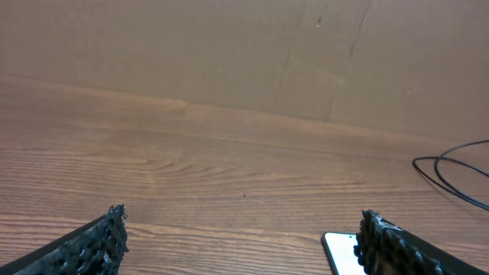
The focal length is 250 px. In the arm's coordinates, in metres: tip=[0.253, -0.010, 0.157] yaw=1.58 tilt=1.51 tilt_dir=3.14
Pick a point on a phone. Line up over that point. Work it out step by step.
Phone: pixel (338, 241)
Going straight down, the gripper lands: below the image
Offset right in the image ≈ 0.154 m
Offset up in the image ≈ 0.139 m
Image right, in the arm's axes = (cos(yaw), sin(yaw)) = (cos(1.58), sin(1.58)) = (-0.009, 1.000)
Image up, in the arm's axes = (-sin(yaw), cos(yaw)) = (-1.000, -0.009)
Move = offset right × image right + offset up × image up = 0.154 × (-0.009, 1.000) + 0.139 × (-1.000, -0.009) = (-0.140, 0.153) m
New position = tip + move = (0.253, -0.010) + (-0.140, 0.153) = (0.113, 0.143) m
Distance to move = √((-0.140)² + 0.153²) = 0.207 m
Lined up to begin with (within 0.02 m)? 0.207 ≥ 0.02, so no
